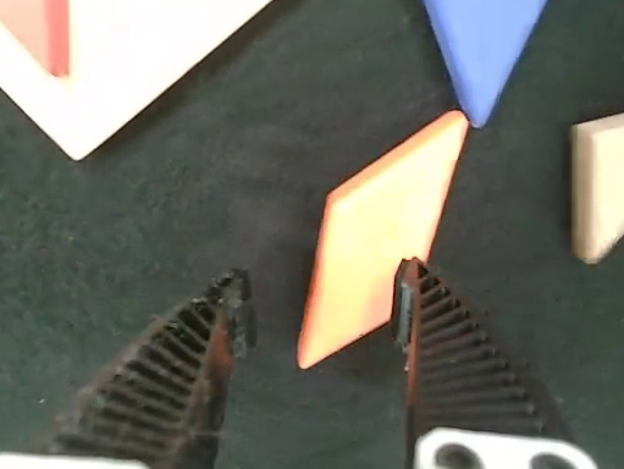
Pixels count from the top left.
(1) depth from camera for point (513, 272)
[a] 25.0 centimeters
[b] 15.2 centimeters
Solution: [b] 15.2 centimeters
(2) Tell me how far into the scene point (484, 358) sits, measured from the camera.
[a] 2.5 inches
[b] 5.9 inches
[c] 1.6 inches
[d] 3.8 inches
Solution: [d] 3.8 inches
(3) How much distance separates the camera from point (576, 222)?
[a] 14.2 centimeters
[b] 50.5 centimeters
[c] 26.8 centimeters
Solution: [a] 14.2 centimeters
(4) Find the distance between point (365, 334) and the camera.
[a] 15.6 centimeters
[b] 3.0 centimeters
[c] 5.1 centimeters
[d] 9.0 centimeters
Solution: [a] 15.6 centimeters
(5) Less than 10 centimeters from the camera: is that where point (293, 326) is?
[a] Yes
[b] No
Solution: [b] No
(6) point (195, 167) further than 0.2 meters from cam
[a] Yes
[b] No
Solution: [b] No
